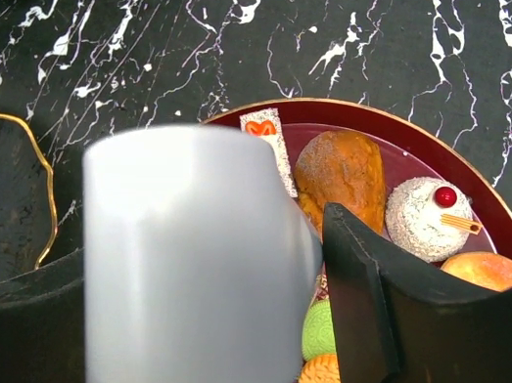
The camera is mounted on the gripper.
Imagine arms parked at each side of the frame. Which arm, left or right, would need to stretch more to reach the white donut?
Answer: left
Splitting the photo into two halves along a vertical line through the gripper, is the white donut found in the left or right part?
Answer: right
